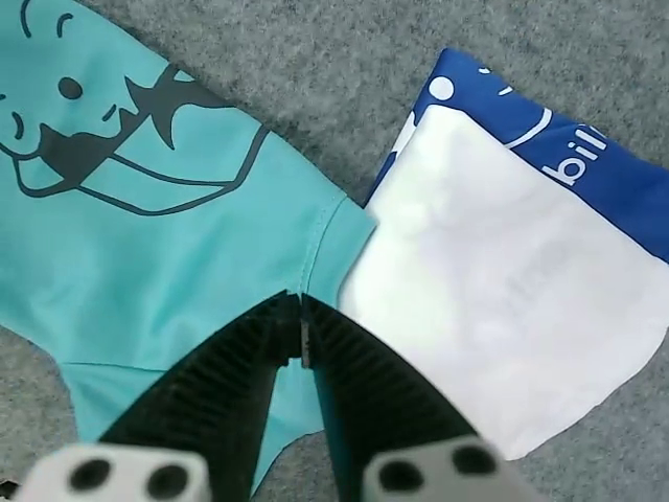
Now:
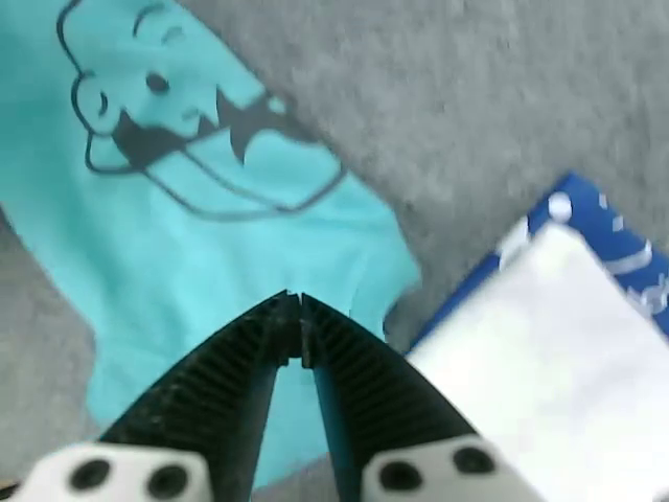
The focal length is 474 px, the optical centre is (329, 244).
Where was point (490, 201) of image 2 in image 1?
[375, 101]
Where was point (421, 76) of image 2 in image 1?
out of view
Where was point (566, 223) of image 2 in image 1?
[447, 101]
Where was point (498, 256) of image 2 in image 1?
[395, 151]
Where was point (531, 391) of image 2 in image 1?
[455, 282]
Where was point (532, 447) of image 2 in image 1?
[474, 340]
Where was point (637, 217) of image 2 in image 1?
[534, 83]
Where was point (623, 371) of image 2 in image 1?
[554, 244]
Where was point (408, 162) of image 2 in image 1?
[277, 79]
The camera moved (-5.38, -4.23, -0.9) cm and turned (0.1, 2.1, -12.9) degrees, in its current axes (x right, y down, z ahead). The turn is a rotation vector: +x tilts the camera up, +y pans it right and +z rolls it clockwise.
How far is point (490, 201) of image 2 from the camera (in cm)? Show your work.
Same point in image 1: (375, 101)
Lens distortion: small
Without the rotation = (375, 101) rotated by (-0.1, -2.1, 12.9) degrees = (388, 114)
Shift in x = 388 - 490 = -102 px
Pixels from centre = 388 - 329 = 59 px
Depth = (focal length * move right - pixels from centre * move ahead) / shift = (474 * (-5.38) - 59 * (-0.9)) / (-102) = (-2550.12 - (-53.1)) / (-102) = -2497.02 / (-102) = 24.5 cm
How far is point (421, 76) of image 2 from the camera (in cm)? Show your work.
Same point in image 1: out of view, so can't triangulate
Depth by eye ~ 22.5 cm
